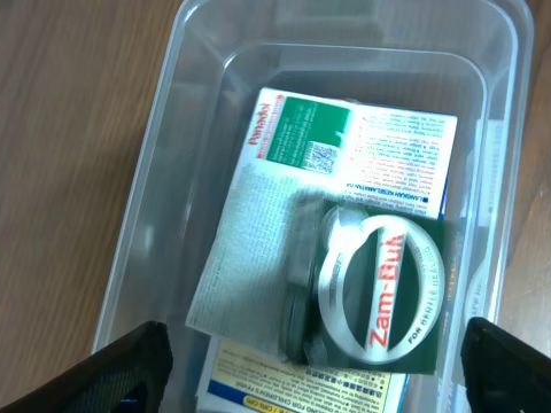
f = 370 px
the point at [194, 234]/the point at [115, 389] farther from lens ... the point at [194, 234]
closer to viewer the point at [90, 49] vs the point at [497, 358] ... the point at [497, 358]
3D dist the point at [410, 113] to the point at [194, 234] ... 5 inches
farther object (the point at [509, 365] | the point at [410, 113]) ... the point at [410, 113]
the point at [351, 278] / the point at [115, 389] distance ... 4 inches
